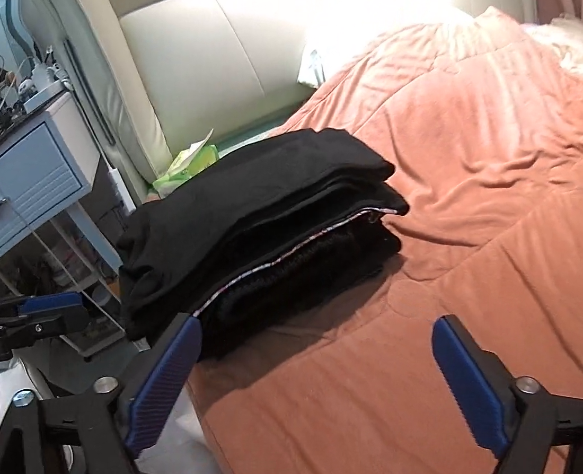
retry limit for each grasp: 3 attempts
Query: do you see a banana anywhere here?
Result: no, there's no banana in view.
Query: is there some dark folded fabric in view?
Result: yes, there is
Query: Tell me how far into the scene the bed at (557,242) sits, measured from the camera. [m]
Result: 0.333 m
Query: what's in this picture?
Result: a folded black cloth item lies on a salmon-colored quilted cover, with a pale blue cabinet off to the left and gripper fingers at the bottom.
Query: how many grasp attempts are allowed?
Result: 3 attempts
